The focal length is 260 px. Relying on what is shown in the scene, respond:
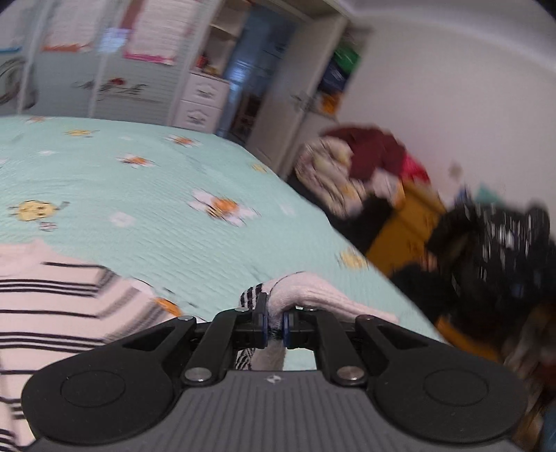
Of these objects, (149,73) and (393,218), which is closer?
(393,218)

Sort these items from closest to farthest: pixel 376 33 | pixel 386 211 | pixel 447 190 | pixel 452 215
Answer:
pixel 452 215
pixel 386 211
pixel 447 190
pixel 376 33

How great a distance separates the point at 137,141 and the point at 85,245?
2.063 feet

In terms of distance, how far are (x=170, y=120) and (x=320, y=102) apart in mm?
1436

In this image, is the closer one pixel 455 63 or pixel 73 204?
pixel 73 204

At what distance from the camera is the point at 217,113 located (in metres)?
1.990

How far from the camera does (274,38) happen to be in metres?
3.397

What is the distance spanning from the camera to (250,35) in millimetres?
3208

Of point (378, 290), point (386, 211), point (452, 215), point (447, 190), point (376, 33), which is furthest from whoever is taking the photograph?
point (376, 33)

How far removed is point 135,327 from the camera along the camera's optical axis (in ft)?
0.948

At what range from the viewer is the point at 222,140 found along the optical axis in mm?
1252

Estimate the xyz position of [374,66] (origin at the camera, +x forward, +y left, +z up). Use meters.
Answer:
(1.773, -0.872, 1.455)

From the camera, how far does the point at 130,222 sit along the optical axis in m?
0.460

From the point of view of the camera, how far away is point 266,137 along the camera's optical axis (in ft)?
8.764

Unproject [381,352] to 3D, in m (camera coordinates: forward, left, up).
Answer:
(0.067, -0.032, -0.035)

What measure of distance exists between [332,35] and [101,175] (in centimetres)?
233.7

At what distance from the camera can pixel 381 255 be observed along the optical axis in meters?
1.247

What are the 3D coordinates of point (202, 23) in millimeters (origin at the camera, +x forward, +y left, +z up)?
(1437, 554, 1626)

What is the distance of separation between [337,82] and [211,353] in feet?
8.448

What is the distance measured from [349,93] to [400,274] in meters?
1.763

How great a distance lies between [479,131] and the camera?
1.155 metres

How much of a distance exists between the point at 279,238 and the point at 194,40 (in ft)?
6.070

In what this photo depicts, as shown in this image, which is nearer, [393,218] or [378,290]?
[378,290]
